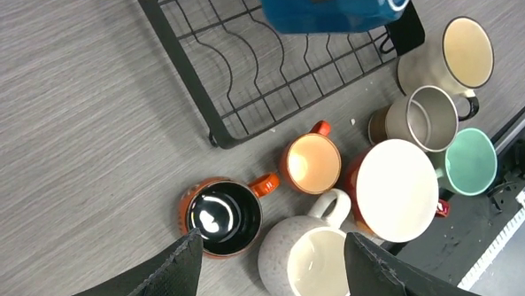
If this photo were mirrored horizontally, on which side of the teal mug @ (470, 160) would the gripper appear, right or left?
Answer:
Right.
If this shot were displayed unmirrored, unlike a selfie preview, is the white mug @ (308, 265) on the left or right of the steel mug @ (429, 119)?
Answer:
Left.
Which way, right or left in the camera's view, would the steel mug @ (429, 119) move if kicked on the side turned toward the peach mug @ (312, 163)?
Answer:
Right.
When handing tools across in bottom-to-top image order, which of the steel mug @ (429, 119) or the cream mug @ (465, 52) passes over last?
Answer:
The cream mug.
In the camera's image, would moving the black-inside mug @ (221, 217) straight to the right head it toward the white mug @ (308, 265)?
Answer:
Yes.
To have a horizontal scan of the image reach the black-inside mug @ (221, 217) before the cream mug @ (465, 52), should it begin at the right or left edge?
Answer:
Left.
